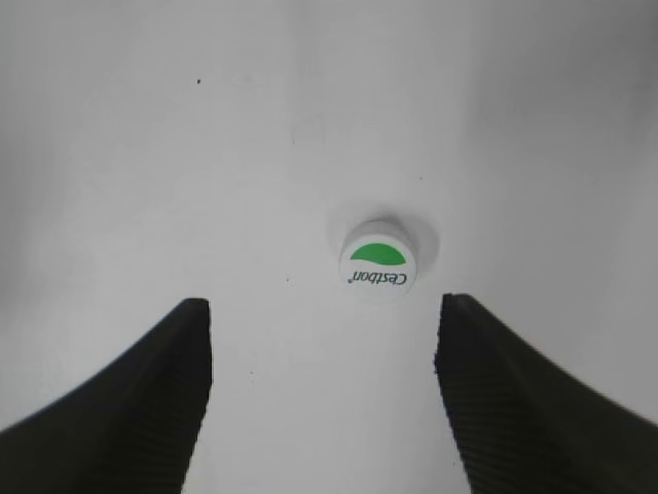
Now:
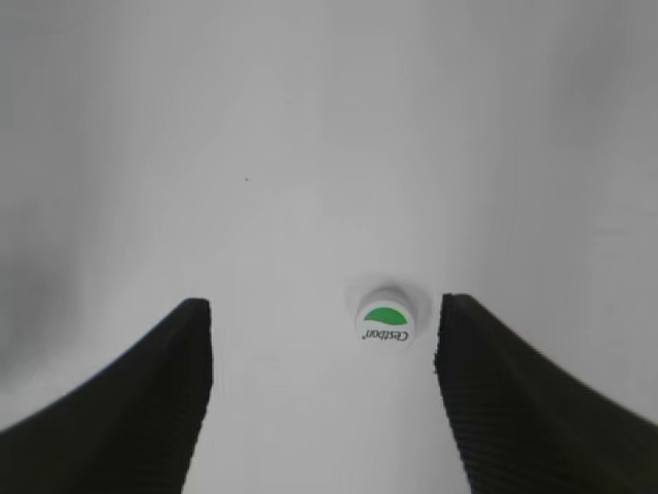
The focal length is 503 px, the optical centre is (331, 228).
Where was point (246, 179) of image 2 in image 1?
[193, 77]
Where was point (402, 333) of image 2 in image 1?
[399, 276]
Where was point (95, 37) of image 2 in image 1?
out of view
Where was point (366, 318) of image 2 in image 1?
[353, 257]
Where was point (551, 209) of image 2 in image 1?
[601, 109]
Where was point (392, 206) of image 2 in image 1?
[387, 110]
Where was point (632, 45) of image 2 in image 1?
out of view
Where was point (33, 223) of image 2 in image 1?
out of view
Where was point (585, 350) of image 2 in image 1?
[630, 293]
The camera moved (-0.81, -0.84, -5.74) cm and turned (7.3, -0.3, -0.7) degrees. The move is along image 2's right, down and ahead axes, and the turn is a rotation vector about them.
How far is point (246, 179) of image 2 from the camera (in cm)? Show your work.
Same point in image 1: (193, 77)
Lens distortion: small
Without the rotation = (193, 77) rotated by (-7.3, 0.3, 0.7) degrees = (201, 143)
Shift in x = 201 − 246 = -45 px
Pixels from centre = 201 − 331 = -130 px
Depth = (focal length × move right − pixels from centre × move ahead) / shift = (503 × (-0.81) − (-130) × (-5.74)) / (-45) = (-407.43 − 746.2) / (-45) = -1153.63 / (-45) = 25.6 cm
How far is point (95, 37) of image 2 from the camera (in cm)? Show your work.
Same point in image 1: out of view, so can't triangulate
Depth by eye ≈ 25.7 cm
